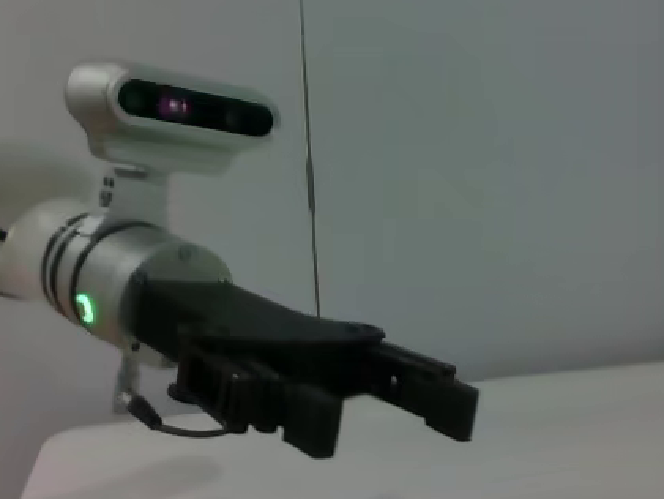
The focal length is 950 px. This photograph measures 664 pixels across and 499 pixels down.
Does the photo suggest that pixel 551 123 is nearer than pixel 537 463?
No

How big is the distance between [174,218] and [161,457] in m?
0.20

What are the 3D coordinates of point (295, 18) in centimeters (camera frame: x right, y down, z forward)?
(-3.0, -19.0, 78.4)

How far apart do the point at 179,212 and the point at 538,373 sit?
34.3cm

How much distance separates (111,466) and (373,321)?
25.1cm

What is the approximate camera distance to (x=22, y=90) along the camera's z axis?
771 mm

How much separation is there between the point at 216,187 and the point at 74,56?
0.494 feet

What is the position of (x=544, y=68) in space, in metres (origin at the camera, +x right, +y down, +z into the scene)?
(0.182, -0.154, 0.803)

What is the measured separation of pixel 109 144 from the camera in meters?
0.47

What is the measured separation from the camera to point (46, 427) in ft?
2.61

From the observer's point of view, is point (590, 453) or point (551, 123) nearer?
point (590, 453)

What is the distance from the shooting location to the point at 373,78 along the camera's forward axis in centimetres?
79.5

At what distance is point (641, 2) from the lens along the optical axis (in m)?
0.80

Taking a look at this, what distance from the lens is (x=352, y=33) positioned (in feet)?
2.59

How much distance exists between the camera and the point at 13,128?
2.537 ft

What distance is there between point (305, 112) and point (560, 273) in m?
0.27

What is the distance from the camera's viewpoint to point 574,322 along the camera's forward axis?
842 mm

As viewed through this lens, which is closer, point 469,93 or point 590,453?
point 590,453

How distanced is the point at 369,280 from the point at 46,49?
0.32 m

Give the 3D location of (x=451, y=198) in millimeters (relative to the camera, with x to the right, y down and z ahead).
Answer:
(103, -44, 814)

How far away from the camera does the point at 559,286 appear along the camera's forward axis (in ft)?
2.74
